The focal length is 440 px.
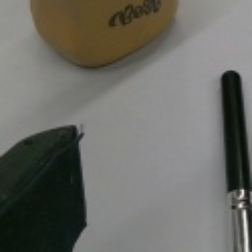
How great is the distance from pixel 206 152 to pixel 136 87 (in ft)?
0.189

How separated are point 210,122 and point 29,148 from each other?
0.152 meters

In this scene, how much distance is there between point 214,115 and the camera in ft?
0.754

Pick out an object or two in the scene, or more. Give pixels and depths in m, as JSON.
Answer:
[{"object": "brush", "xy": [240, 216], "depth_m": 0.188}]

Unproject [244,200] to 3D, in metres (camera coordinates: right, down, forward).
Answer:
(0.053, 0.034, 0.191)

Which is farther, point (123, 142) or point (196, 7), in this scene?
point (196, 7)

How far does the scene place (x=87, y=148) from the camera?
0.758 feet

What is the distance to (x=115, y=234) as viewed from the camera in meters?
0.203

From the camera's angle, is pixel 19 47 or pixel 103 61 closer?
pixel 103 61

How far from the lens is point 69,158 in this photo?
0.092 meters

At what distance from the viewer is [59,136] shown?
0.094 meters

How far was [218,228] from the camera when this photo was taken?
195 millimetres

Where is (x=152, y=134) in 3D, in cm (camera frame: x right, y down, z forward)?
(1.4, 0.4, 23.0)

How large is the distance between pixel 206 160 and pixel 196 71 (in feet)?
0.193

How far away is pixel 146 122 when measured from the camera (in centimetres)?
23.5

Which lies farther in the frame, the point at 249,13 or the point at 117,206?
the point at 249,13

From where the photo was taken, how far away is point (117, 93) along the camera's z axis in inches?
9.79
